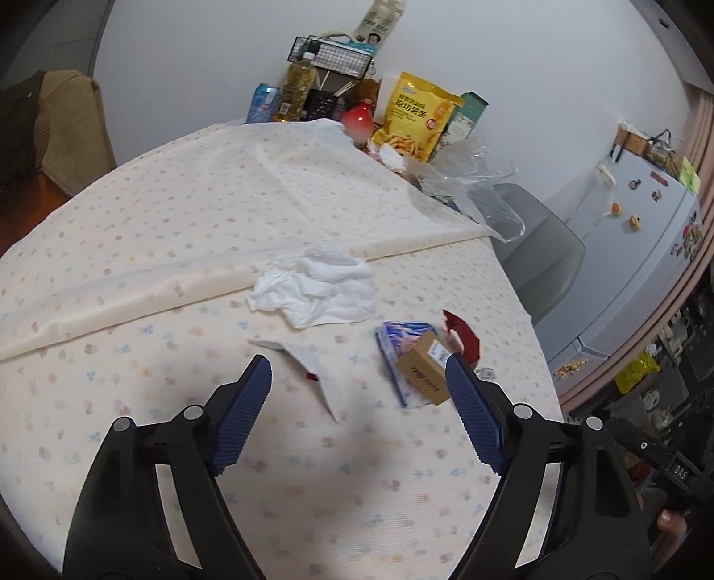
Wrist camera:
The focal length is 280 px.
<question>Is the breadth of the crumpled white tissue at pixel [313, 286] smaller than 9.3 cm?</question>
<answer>Yes.</answer>
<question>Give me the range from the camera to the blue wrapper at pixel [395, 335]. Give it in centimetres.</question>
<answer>22.1 cm.</answer>
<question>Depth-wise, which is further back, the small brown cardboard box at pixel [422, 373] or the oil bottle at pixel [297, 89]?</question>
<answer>The oil bottle.</answer>
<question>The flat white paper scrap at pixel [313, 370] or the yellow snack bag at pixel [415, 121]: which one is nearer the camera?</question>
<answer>The flat white paper scrap.</answer>
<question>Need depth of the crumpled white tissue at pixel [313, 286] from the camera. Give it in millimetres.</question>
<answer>200 mm.</answer>
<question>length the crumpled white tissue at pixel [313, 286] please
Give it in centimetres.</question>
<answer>9.9 cm.</answer>
